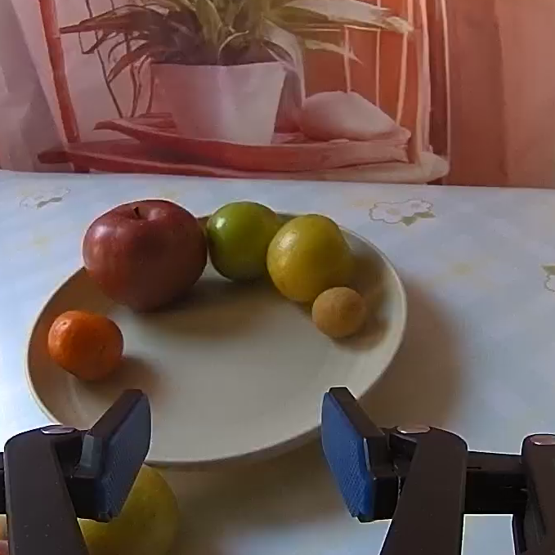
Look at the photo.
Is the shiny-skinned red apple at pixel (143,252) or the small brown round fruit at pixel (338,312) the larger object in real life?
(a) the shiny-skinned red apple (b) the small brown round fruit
(a)
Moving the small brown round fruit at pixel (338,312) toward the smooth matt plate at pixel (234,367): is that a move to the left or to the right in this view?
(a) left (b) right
(a)
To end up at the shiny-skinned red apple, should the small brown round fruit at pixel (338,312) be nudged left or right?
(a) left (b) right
(a)
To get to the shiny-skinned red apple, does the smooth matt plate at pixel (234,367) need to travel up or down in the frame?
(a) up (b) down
(a)
